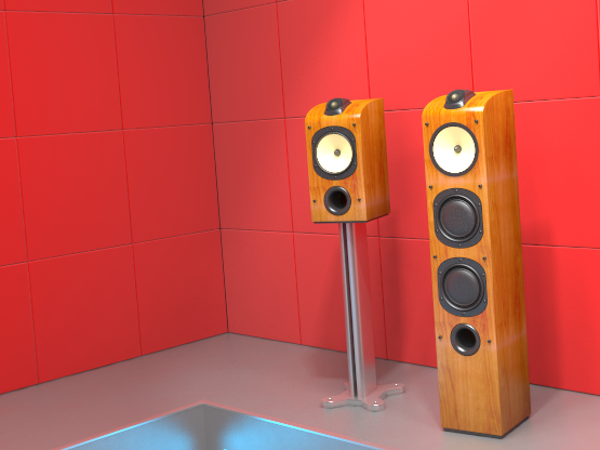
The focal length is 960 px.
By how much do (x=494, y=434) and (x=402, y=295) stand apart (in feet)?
3.22

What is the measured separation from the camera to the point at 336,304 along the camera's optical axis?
4069mm

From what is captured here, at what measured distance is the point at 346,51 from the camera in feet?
12.6

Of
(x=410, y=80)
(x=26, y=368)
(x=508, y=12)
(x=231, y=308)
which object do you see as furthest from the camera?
(x=231, y=308)

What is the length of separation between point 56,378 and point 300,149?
4.54 ft

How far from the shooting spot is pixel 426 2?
3.52m

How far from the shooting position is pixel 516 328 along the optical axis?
2973 mm

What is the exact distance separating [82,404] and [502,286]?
1.66 metres

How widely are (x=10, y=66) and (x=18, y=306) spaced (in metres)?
0.95

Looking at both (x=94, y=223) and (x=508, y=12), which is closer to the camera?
(x=508, y=12)

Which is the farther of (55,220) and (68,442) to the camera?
(55,220)

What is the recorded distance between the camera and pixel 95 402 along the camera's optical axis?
11.8ft

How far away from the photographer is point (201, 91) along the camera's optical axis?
14.6 ft

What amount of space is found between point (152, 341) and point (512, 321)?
191 cm

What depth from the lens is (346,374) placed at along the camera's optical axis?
3728 millimetres

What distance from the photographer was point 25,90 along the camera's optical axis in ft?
12.6

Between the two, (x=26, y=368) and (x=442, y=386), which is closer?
(x=442, y=386)

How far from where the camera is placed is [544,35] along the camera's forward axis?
319cm

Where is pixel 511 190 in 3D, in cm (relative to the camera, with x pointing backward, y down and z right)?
(-295, -11, 65)

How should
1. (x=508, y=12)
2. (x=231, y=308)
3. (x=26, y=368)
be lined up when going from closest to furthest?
(x=508, y=12)
(x=26, y=368)
(x=231, y=308)

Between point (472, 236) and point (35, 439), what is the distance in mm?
1594

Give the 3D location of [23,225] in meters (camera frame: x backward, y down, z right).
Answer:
(-3.86, 0.00, -1.10)

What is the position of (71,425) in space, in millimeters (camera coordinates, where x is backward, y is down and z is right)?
(-3353, 689, -785)
